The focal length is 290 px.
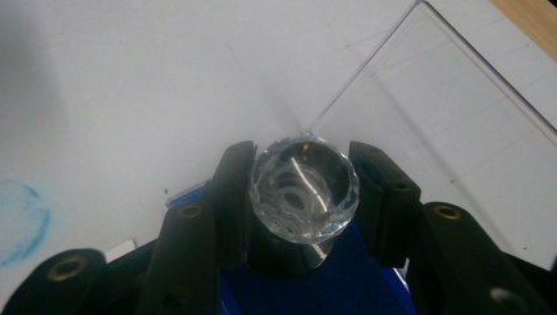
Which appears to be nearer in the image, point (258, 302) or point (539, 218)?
point (258, 302)

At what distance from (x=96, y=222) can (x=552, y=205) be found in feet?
0.89

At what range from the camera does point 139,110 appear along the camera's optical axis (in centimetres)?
17.7

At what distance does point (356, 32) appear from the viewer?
0.22 meters

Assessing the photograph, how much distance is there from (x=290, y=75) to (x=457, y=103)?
0.12 meters

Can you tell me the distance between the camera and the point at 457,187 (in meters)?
0.18

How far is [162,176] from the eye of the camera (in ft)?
0.53

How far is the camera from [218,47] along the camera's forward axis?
0.20 m

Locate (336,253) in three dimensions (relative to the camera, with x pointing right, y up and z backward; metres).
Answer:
(0.029, -0.048, -0.142)

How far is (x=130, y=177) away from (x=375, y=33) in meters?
0.20

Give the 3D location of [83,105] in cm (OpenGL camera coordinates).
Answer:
(-11.9, 3.2, -17.4)

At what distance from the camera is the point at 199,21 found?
0.688 feet

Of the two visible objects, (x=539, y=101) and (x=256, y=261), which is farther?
(x=539, y=101)

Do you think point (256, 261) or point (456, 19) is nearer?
point (256, 261)

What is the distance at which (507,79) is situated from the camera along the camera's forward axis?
0.22 metres

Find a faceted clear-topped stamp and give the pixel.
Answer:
(302, 188)

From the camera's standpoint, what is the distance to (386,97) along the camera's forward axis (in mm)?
201

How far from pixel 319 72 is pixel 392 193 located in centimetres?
14.6
